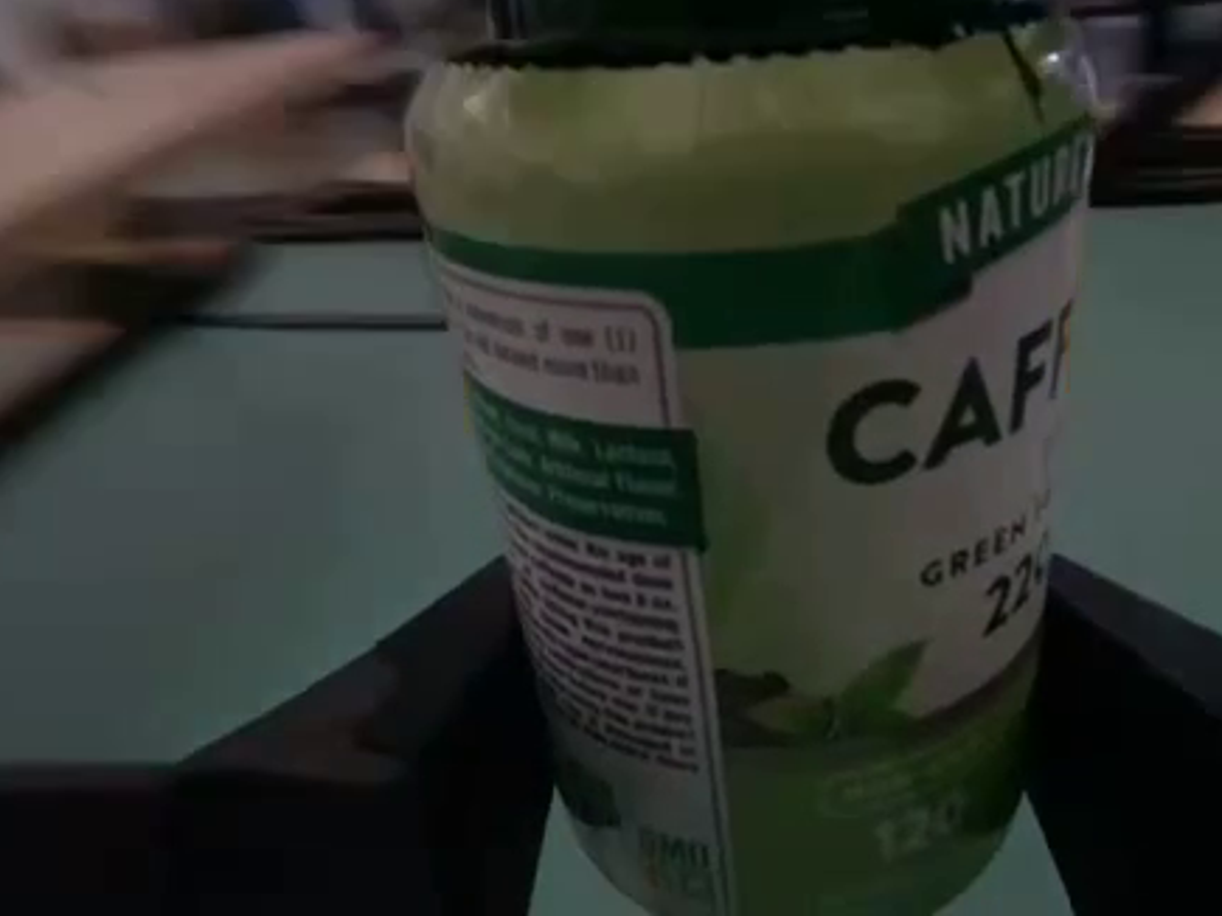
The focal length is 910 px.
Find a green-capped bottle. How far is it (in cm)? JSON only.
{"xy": [754, 155], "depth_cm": 5.0}
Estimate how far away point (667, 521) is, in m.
0.06
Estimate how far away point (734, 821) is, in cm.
7.2
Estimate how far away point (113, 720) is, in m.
0.30
